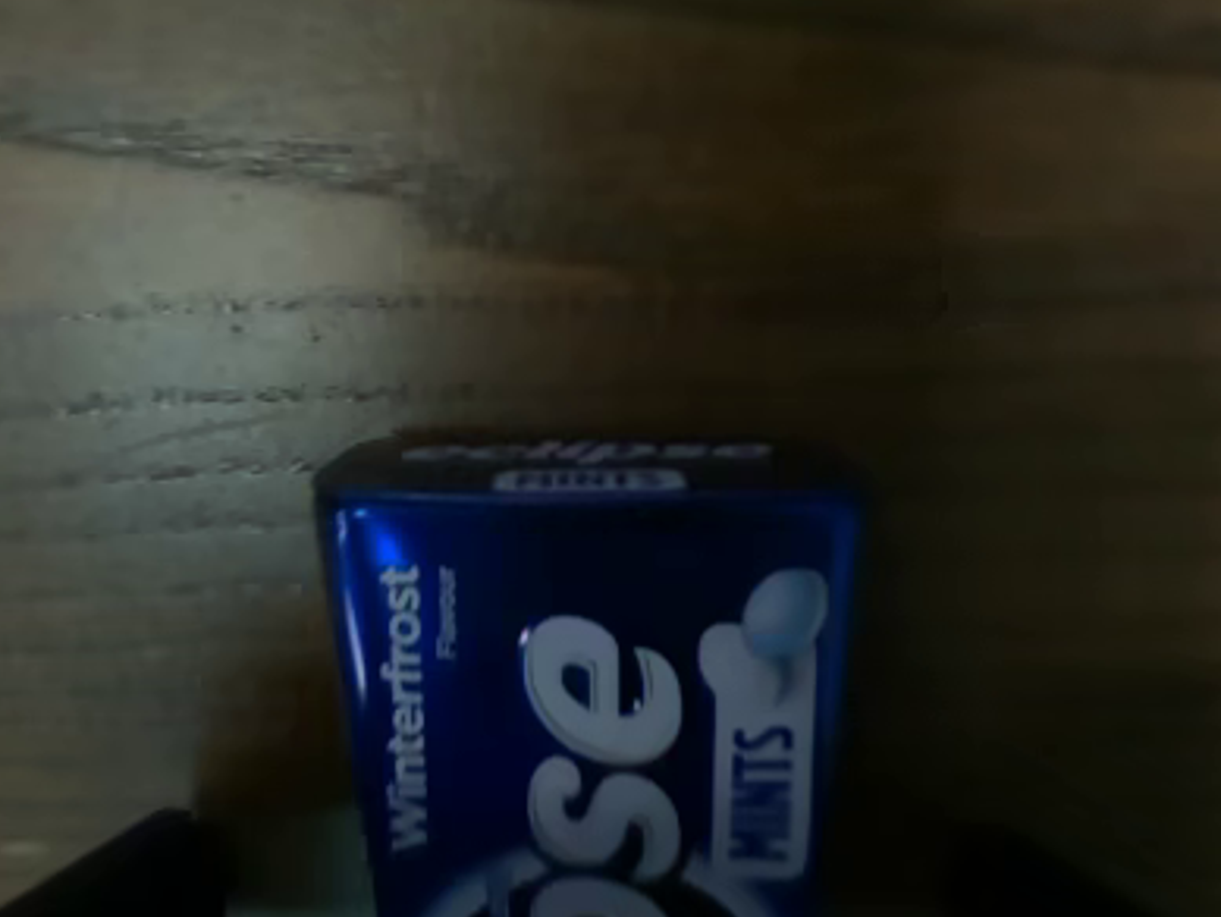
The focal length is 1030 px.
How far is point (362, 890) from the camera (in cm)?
9.9
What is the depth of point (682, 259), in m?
0.086
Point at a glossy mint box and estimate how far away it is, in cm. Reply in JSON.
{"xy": [591, 588], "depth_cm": 6.8}
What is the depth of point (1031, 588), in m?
0.092
